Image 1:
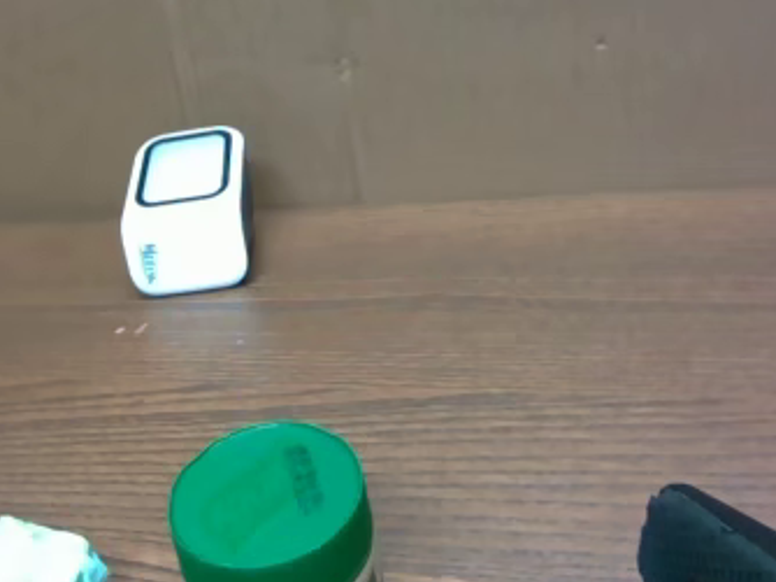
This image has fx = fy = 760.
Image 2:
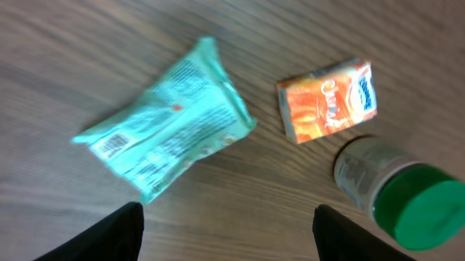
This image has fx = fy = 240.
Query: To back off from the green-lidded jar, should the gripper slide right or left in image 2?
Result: left
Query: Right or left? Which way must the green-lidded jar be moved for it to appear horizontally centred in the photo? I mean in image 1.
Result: right
